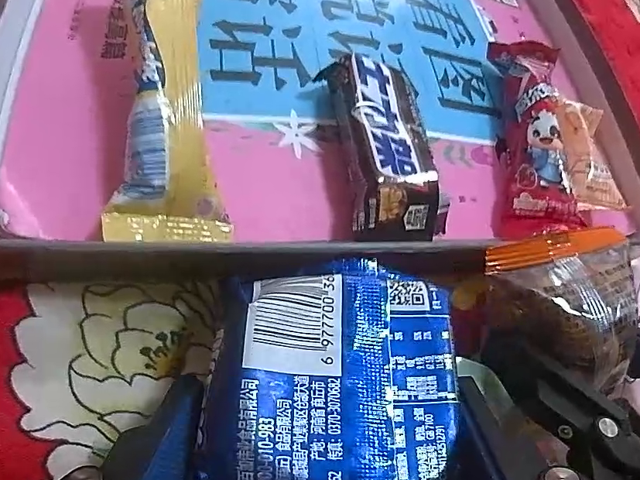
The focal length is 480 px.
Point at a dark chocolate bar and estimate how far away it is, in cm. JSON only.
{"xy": [390, 149], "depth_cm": 15.4}
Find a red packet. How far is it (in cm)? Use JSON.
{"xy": [533, 142], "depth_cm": 18.5}
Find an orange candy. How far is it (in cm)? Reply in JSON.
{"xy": [587, 157], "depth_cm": 19.5}
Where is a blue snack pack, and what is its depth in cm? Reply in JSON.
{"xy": [332, 397], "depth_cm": 9.6}
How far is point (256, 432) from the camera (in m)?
0.09
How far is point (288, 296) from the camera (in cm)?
10.6
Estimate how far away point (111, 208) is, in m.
0.12
